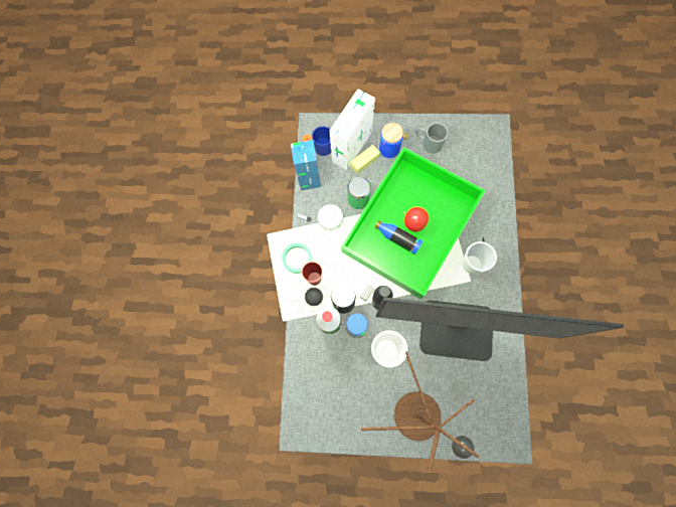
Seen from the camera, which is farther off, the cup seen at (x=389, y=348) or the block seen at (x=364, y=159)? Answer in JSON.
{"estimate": "block"}
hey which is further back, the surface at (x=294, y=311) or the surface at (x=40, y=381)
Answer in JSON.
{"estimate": "surface at (x=40, y=381)"}
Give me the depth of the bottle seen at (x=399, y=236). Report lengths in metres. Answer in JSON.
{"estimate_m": 1.50}
